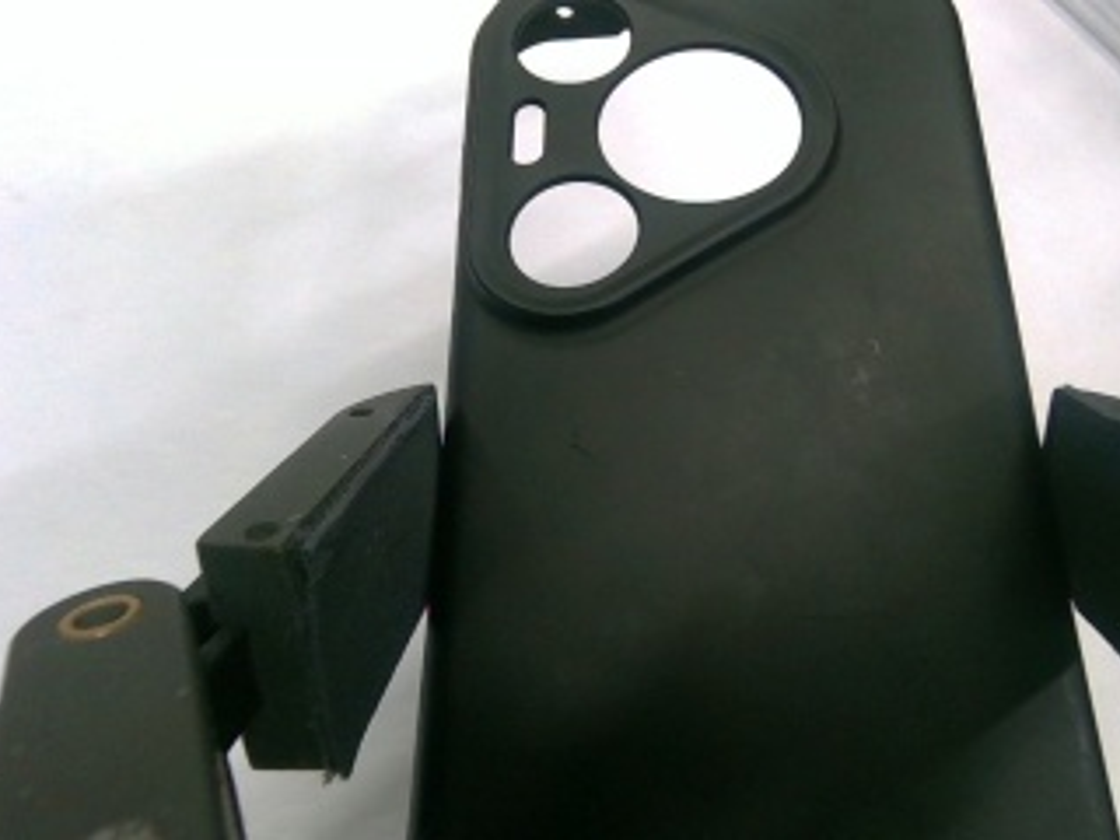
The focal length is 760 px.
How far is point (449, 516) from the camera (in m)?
0.094
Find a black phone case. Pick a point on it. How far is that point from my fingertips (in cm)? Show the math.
Where the fingertips would meet: pixel (729, 433), depth ≈ 11.2 cm
Black phone case: pixel (757, 652), depth ≈ 8.6 cm
Forward = object depth - fingertip depth = 8.6 - 11.2 = -2.6 cm
Right of the fingertips ≈ 0.1 cm
Down from the fingertips ≈ 2.4 cm
Distance = √(forward² + right² + down²) = √((-2.6)² + 0.1² + 2.4²) = 3.5 cm
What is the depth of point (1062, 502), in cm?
9.2
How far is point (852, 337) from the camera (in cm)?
9.8
